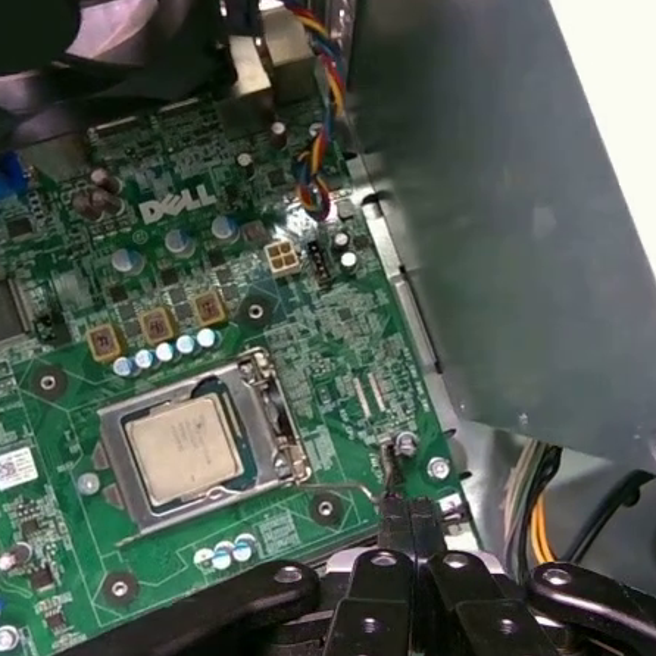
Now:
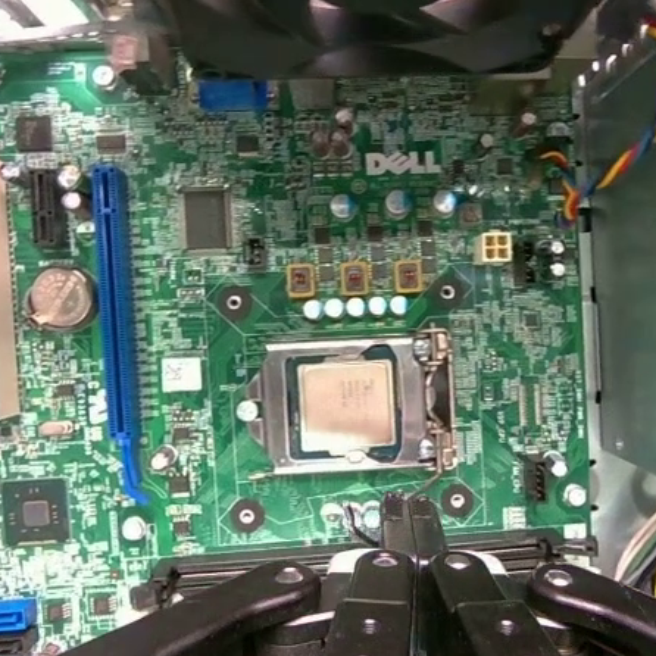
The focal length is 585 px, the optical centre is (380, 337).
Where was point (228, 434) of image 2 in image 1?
[79, 512]
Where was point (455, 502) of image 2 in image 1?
[324, 510]
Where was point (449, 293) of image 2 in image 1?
[258, 312]
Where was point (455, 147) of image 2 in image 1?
[224, 175]
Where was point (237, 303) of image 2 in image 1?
[52, 382]
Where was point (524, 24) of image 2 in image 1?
[188, 45]
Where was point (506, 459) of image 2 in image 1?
[362, 454]
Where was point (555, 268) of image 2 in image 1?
[345, 259]
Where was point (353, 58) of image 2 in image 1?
[55, 119]
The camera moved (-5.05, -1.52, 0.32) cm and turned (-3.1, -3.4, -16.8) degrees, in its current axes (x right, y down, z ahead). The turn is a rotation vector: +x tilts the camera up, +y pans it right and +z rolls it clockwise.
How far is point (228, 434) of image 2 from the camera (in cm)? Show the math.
Same point in image 1: (79, 512)
Lens distortion: small
With the camera's turn undone = (79, 512) rotated by (3.1, 3.4, 16.8) degrees = (93, 389)
Parallax in x = 93 - 228 = -135 px
Pixels from centre = 93 - 380 = -287 px
Depth = (focal length × move right - pixels from centre × move ahead) / parallax = (585 × (-5.05) - (-287) × 0.32) / (-135) = (-2954.25 - (-91.84)) / (-135) = -2862.41 / (-135) = 21.2 cm
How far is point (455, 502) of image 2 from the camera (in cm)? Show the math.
Same point in image 1: (324, 510)
Lens distortion: small
With the camera's turn undone = (324, 510) rotated by (3.1, 3.4, 16.8) degrees = (317, 458)
Parallax in x = 317 - 455 = -138 px
Pixels from centre = 317 - 380 = -63 px
Depth = (focal length × move right - pixels from centre × move ahead) / parallax = (585 × (-5.05) - (-63) × 0.32) / (-138) = (-2954.25 - (-20.16)) / (-138) = -2934.09 / (-138) = 21.3 cm
